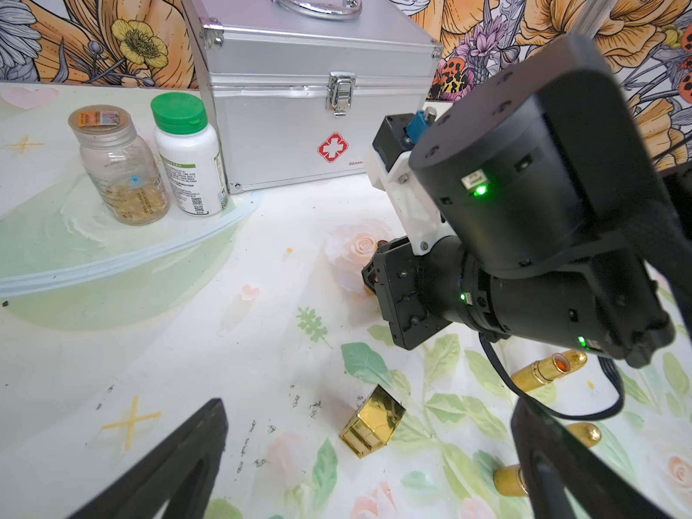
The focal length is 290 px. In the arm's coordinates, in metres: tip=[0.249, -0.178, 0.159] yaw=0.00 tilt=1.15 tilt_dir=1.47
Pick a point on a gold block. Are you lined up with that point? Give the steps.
Gold block: pixel (371, 426)
Spot straight below the gripper: (325, 460)
Error right in the image ≈ 0.018 m
Error up in the image ≈ 0.011 m
Image right, in the arm's axes = (cos(yaw), sin(yaw)) = (cos(0.00), sin(0.00)) = (1.000, 0.000)
Image up, in the arm's axes = (-sin(yaw), cos(yaw)) = (0.000, 1.000)
Move = error right × image right + error up × image up = 0.018 × (1.000, 0.000) + 0.011 × (0.000, 1.000) = (0.018, 0.011) m
New position = tip + move = (0.249, -0.178) + (0.018, 0.011) = (0.267, -0.167) m
Length of the move = √(0.018² + 0.011²) = 0.021 m
Lined up (within 0.02 m)? 0.021 ≥ 0.02, so no
